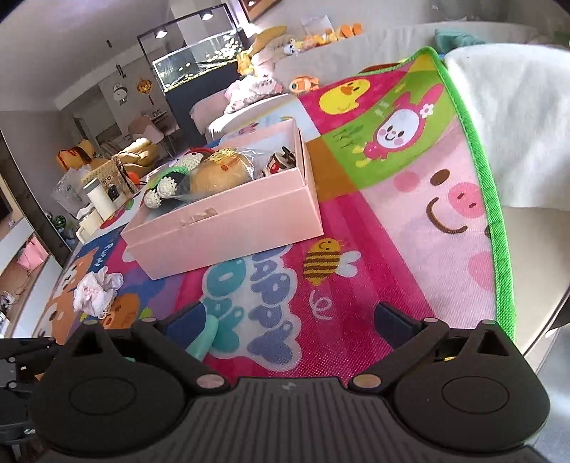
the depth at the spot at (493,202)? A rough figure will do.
roughly 16 centimetres
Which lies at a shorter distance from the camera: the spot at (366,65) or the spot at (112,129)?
the spot at (366,65)
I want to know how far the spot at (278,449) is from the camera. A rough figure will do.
roughly 4 centimetres
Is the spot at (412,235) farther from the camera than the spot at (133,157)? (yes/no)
no
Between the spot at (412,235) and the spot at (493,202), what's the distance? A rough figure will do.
roughly 8 centimetres
